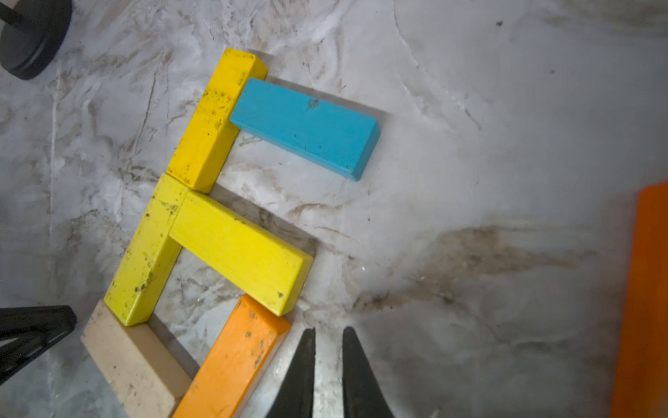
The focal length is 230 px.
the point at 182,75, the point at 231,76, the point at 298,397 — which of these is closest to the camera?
the point at 298,397

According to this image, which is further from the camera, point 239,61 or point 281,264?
point 239,61

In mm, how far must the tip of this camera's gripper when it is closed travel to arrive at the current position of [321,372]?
34

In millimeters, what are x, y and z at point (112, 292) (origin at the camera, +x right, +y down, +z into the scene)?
(-142, 52, 153)

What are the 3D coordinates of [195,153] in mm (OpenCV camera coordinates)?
(-86, -32, 151)

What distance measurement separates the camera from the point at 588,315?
8.9cm

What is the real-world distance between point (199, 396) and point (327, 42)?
0.669ft

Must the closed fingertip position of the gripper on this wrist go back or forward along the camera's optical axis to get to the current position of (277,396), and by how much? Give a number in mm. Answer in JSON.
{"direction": "back", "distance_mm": 33}

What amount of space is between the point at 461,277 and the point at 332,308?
62 millimetres

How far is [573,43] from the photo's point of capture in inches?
4.18

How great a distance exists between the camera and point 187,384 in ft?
0.44

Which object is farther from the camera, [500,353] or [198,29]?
[198,29]

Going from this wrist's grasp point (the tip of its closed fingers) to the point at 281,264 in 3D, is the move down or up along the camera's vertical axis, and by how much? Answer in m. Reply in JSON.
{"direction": "up", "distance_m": 0.024}

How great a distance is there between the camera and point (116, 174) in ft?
0.65

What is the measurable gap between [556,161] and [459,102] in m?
0.05

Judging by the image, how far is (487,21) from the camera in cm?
12.1

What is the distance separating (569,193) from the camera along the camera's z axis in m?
0.10

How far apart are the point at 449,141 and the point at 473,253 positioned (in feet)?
0.17

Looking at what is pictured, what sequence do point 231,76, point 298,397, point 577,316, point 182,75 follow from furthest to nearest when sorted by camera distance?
point 182,75 > point 231,76 > point 577,316 > point 298,397

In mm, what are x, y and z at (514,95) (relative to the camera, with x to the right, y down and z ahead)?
(87, -49, 110)

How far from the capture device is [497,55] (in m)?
0.12

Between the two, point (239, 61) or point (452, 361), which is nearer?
point (452, 361)

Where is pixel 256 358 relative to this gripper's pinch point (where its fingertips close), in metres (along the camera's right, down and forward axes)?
(-0.036, 0.018, 0.019)

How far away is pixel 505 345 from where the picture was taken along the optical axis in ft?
0.31

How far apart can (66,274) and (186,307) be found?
13.7 cm

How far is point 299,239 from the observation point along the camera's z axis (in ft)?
0.44
